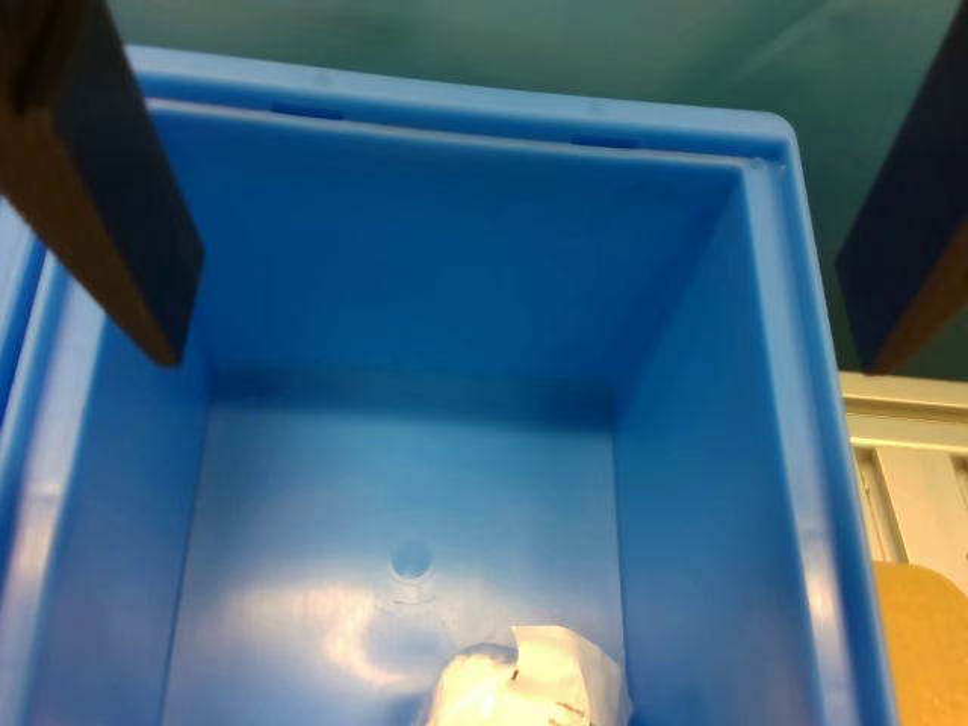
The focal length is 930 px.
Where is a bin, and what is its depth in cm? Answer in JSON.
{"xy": [505, 378], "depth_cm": 31.1}
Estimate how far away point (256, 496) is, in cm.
28.5
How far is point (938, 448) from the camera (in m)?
0.370
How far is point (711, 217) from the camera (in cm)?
22.8
